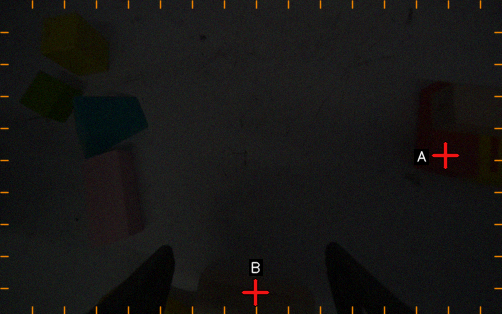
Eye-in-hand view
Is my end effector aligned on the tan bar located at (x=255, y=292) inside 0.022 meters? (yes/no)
No
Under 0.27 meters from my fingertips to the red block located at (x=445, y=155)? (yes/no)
Yes
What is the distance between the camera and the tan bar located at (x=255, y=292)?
0.114 meters
